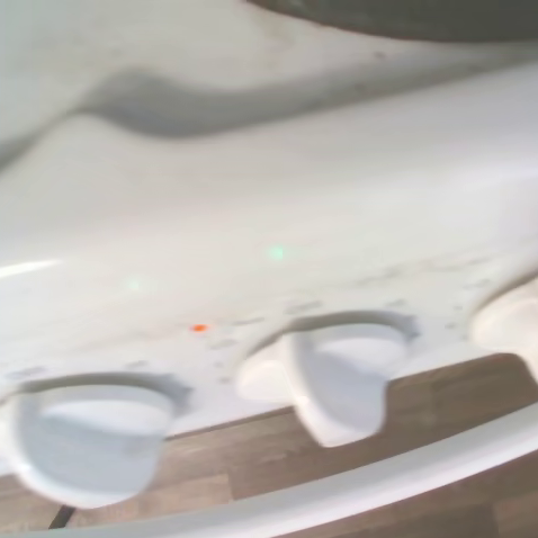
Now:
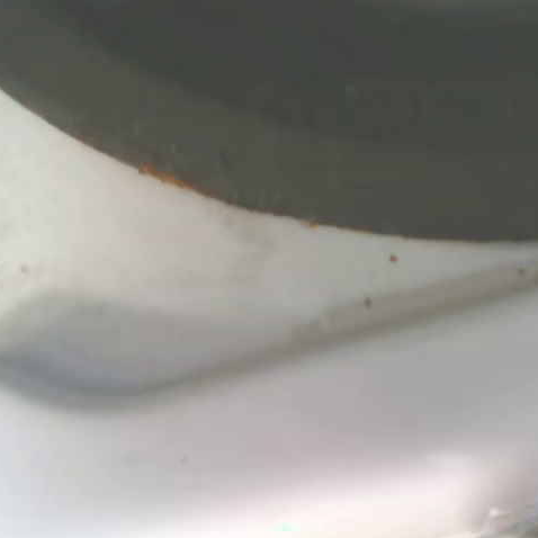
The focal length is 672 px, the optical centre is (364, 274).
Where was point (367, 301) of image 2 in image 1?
[357, 85]
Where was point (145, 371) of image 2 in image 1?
[200, 126]
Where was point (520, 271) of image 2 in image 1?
[471, 66]
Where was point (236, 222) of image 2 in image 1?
[265, 22]
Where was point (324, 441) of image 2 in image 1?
[321, 171]
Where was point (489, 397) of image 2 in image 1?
[439, 149]
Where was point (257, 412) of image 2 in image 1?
[275, 148]
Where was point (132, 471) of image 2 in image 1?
[191, 180]
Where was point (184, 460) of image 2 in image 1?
[226, 176]
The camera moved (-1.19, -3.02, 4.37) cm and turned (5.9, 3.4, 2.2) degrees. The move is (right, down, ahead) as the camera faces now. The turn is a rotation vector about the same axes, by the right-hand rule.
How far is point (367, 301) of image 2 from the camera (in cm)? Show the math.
In image 1: (357, 85)
Lens distortion: small
Without the rotation = (357, 85) rotated by (-5.9, -3.4, -2.2) degrees = (312, 159)
Shift in y = 159 - 301 = -142 px
Pixels from centre = 159 - 274 = -115 px
Depth = (focal length · move down - pixels from centre · move ahead) / shift = (672 · (-3.02) - (-115) · 4.37) / (-142) = (-2029.44 - (-502.55)) / (-142) = -1526.89 / (-142) = 10.8 cm
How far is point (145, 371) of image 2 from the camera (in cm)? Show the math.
In image 1: (200, 126)
Lens distortion: small
Without the rotation = (200, 126) rotated by (-5.9, -3.4, -2.2) degrees = (156, 202)
Shift in y = 202 - 371 = -169 px
Pixels from centre = 202 - 274 = -72 px
Depth = (focal length · move down - pixels from centre · move ahead) / shift = (672 · (-3.02) - (-72) · 4.37) / (-169) = (-2029.44 - (-314.64)) / (-169) = -1714.8 / (-169) = 10.1 cm
